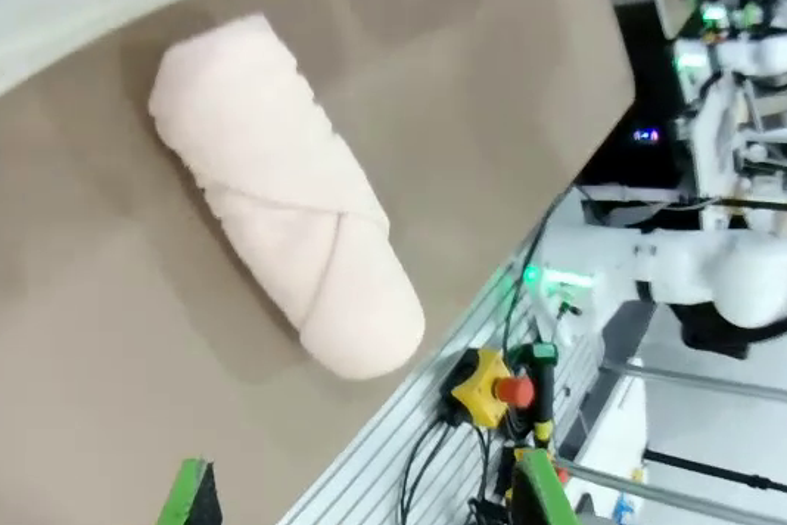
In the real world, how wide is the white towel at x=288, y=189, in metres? ~0.080 m
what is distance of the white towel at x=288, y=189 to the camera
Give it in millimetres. ~260 mm
